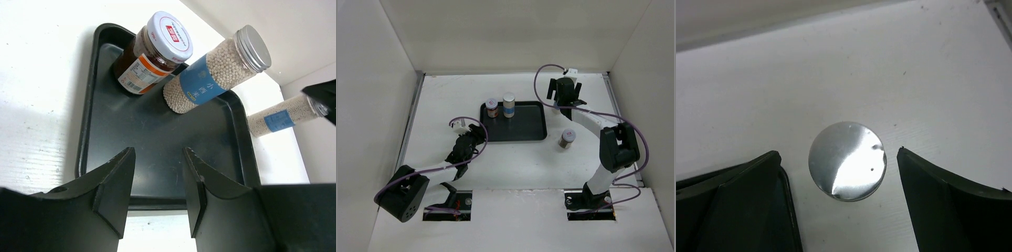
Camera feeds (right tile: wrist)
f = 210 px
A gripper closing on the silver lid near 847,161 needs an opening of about 0.060 m.
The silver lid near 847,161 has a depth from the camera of 0.156 m.
